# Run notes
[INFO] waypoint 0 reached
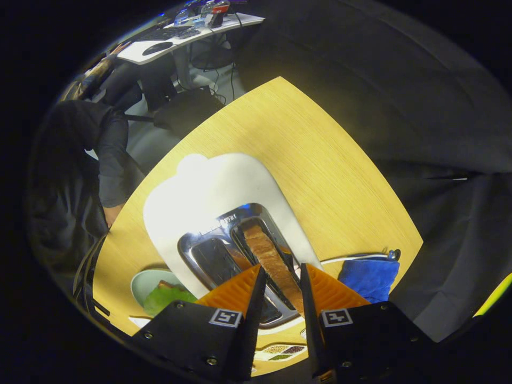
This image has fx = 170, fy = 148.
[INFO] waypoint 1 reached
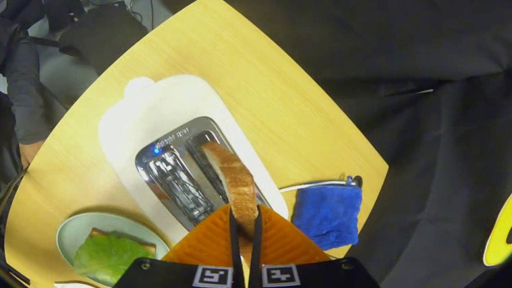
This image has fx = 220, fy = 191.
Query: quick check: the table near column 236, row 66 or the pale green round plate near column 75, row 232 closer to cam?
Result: pale green round plate
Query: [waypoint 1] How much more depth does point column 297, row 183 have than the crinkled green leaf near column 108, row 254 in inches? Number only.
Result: 9.5
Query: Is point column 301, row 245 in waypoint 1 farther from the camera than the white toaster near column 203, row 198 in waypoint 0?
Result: no
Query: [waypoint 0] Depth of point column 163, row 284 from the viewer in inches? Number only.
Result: 10.5
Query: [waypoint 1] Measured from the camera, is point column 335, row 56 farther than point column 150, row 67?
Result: yes
